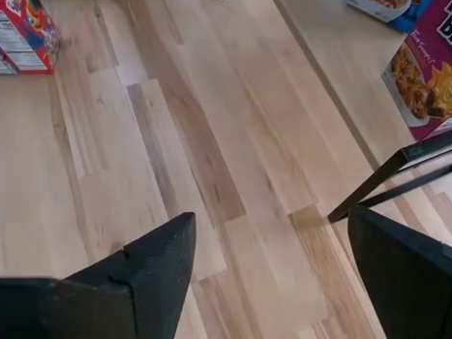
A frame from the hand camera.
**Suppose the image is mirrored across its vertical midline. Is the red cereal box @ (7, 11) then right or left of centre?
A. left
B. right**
B. right

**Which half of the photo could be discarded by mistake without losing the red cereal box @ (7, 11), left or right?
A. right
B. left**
A. right

